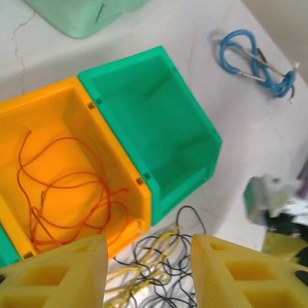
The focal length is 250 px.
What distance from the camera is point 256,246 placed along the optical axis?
15.70 inches

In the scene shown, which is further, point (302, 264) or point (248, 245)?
point (248, 245)

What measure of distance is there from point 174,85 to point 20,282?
28.5cm

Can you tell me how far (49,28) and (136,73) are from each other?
140 mm

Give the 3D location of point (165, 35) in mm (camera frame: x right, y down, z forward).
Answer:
(20, -202, 427)

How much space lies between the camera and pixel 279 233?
0.717ft

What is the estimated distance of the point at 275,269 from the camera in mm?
66

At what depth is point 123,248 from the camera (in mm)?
270

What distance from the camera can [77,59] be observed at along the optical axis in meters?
0.34

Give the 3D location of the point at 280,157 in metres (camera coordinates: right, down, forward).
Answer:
(0.238, 0.007, 0.480)

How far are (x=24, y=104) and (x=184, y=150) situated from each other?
214mm

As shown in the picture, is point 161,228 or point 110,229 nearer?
point 110,229

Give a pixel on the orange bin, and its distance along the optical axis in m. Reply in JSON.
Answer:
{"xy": [16, 103], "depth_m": 0.214}

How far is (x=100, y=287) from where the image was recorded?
0.08 metres

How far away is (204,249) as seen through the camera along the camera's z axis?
0.08 meters

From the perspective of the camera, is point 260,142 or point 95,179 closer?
point 95,179

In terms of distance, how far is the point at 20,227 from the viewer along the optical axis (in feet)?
0.63

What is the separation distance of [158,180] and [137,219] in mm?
83
